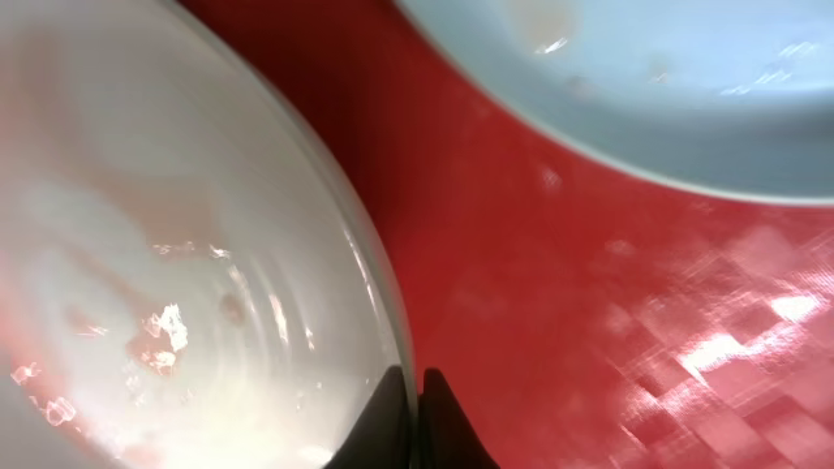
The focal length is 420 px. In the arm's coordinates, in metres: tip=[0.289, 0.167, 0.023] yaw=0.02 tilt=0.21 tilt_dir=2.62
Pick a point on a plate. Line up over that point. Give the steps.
Plate: at (203, 338)
Where the gripper would land: (429, 328)
Error right in the image ≈ -0.061 m
Error up in the image ≈ -0.002 m
Image right, in the arm's axes = (cos(yaw), sin(yaw)) = (cos(0.02), sin(0.02)) = (1.000, 0.020)
Image up, in the arm's axes = (-sin(yaw), cos(yaw)) = (-0.020, 1.000)
Move = error right × image right + error up × image up = -0.061 × (1.000, 0.020) + (-0.002) × (-0.020, 1.000) = (-0.061, -0.003) m
Goal = tip + move = (0.289, 0.167) + (-0.061, -0.003) = (0.228, 0.164) m
Length of the move = √((-0.061)² + (-0.003)²) = 0.061 m
Lined up before moving (within 0.02 m)? 0.061 ≥ 0.02, so no
